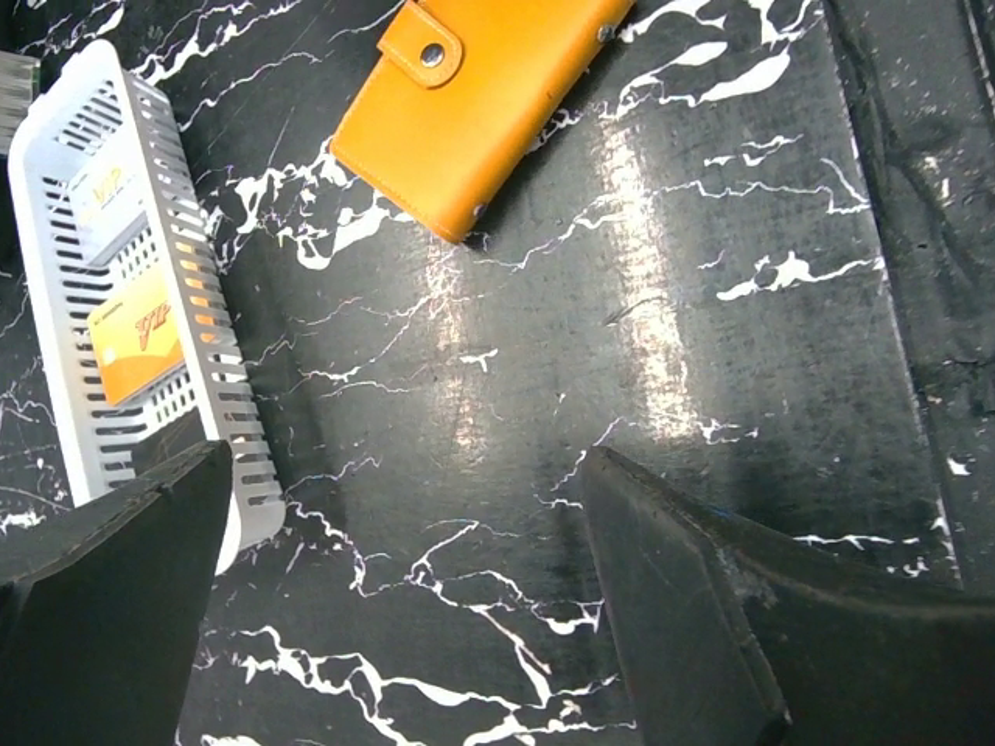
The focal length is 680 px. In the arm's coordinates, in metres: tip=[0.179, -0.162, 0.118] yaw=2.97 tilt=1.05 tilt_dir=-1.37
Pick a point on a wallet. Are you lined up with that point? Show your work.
Wallet: pixel (482, 62)
Spot straight below the gripper: (564, 445)
Gap right in the image ≈ -0.023 m
Gap up in the image ≈ 0.140 m
Image right, in the arm's axes = (cos(yaw), sin(yaw)) = (cos(2.97), sin(2.97)) = (-0.985, 0.171)
Image up, in the arm's axes = (-sin(yaw), cos(yaw)) = (-0.171, -0.985)
Move = gap right × image right + gap up × image up = -0.023 × (-0.985, 0.171) + 0.140 × (-0.171, -0.985) = (-0.001, -0.142) m
Goal = tip + move = (0.179, -0.162) + (-0.001, -0.142) = (0.178, -0.304) m
Distance to move = √((-0.001)² + (-0.142)²) = 0.142 m
Lined up (within 0.02 m)? 0.142 ≥ 0.02, so no
